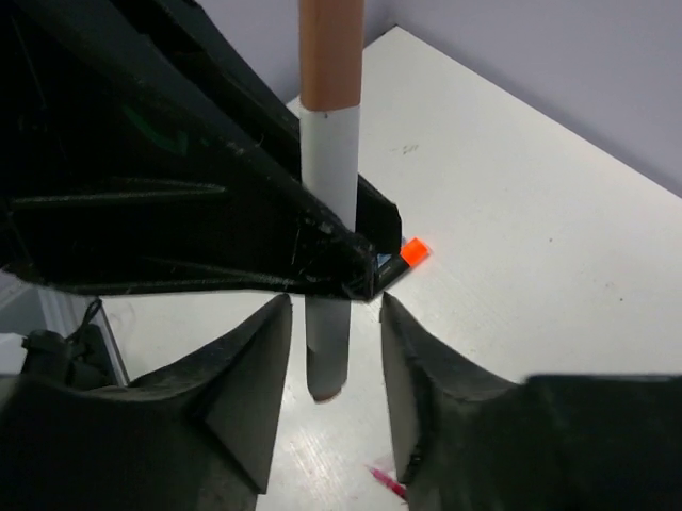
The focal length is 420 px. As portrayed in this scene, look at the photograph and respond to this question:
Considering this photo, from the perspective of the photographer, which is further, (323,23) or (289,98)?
(289,98)

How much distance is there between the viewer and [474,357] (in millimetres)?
476

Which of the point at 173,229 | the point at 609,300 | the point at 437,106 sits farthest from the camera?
the point at 437,106

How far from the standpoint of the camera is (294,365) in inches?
20.79

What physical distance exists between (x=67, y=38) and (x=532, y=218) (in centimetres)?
54.1

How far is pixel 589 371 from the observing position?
1.442 ft

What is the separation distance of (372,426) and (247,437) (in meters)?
0.416

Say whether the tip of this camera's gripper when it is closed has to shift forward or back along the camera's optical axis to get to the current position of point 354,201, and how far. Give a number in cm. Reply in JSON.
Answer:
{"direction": "back", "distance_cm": 5.5}

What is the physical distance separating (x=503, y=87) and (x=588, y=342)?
0.409 m

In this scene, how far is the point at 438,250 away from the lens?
549mm

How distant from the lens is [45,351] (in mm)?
480

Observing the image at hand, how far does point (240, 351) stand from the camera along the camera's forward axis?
0.092 metres

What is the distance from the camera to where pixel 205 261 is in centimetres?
10.1

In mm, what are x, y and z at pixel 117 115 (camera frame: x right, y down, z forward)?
(-47, -28, 85)

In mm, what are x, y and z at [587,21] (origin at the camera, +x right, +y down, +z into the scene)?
(268, -260, 463)

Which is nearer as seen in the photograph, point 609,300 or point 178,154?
point 178,154

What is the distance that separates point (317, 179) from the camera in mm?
88

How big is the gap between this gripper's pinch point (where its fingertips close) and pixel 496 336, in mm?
382

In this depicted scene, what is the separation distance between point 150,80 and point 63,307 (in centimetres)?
74.0

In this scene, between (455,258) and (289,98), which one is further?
(289,98)

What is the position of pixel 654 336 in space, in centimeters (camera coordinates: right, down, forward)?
(32.4, 8.9, 43.8)

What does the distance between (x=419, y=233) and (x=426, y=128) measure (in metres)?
0.188

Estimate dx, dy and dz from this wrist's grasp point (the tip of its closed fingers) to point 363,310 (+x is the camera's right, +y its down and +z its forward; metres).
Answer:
(0.025, 0.055, 0.388)

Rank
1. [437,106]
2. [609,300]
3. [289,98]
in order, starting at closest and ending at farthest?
[609,300]
[437,106]
[289,98]

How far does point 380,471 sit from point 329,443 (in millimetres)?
65

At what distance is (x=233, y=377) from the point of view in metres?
0.080

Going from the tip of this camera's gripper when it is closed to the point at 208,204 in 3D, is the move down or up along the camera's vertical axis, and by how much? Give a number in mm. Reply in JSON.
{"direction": "up", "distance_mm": 29}
